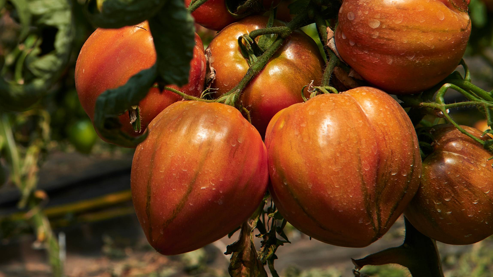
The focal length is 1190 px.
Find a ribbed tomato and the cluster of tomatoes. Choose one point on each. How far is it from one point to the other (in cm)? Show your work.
Ribbed tomato: at (400, 9), depth ≈ 57.6 cm
Cluster of tomatoes: at (299, 132), depth ≈ 56.6 cm
Gap in the image plane ≈ 7.7 cm
Depth gap = 57.6 - 56.6 = 1.0 cm
Distance = sqrt(gap in the image plane^2 + depth gap^2) = sqrt(7.7^2 + 1.0^2) = 7.8 cm
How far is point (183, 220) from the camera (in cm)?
56.9
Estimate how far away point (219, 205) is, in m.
0.567
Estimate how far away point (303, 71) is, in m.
0.612
